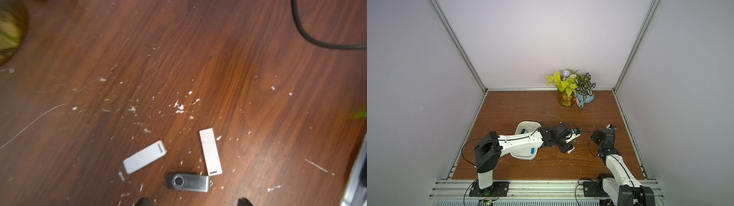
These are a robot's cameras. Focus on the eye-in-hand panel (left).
Counting only the direction the gripper points, the black drive at <189, 182> is ahead of the jaw tips by 6 cm.
